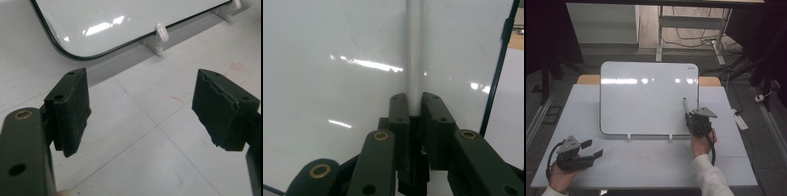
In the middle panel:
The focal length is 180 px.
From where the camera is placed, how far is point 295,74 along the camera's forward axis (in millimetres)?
129

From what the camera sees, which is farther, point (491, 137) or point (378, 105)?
point (491, 137)

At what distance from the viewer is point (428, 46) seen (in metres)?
0.09

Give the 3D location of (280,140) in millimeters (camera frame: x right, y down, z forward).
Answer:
(-82, 31, 129)

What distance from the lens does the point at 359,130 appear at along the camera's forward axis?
11.7 cm

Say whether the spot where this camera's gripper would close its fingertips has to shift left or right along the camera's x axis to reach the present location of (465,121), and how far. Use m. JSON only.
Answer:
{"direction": "right", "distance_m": 0.031}

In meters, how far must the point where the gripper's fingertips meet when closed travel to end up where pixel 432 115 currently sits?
0.03

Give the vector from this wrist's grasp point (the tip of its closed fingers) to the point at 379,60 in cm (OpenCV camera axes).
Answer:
(-2.1, -3.3, 0.5)

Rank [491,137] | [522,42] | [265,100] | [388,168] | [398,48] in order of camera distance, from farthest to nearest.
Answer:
[522,42], [491,137], [265,100], [398,48], [388,168]

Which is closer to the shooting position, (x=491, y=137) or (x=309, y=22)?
(x=309, y=22)

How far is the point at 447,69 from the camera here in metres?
0.11

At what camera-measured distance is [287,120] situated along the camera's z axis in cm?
12.9

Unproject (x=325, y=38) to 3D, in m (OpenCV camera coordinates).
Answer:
(-0.048, -0.042, 0.126)

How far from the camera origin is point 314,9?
129 mm

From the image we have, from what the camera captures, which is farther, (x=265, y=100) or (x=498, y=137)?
(x=498, y=137)

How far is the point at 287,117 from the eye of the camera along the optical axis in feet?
0.42

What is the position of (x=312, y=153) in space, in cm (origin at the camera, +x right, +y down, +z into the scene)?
(-5.6, 3.8, 12.3)

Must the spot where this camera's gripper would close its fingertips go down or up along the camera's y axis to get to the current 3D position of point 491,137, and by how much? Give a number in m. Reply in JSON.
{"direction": "down", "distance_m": 0.035}

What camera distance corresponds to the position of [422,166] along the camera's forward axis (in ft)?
0.29

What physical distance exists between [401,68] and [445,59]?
0.104 ft

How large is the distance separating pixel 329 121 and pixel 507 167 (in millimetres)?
104

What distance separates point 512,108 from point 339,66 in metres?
0.21

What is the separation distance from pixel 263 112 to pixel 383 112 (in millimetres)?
93

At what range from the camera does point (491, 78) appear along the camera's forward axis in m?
0.10

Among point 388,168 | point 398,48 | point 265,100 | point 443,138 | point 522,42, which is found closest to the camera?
point 388,168

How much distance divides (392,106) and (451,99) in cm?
3.9

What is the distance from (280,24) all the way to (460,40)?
0.13 m
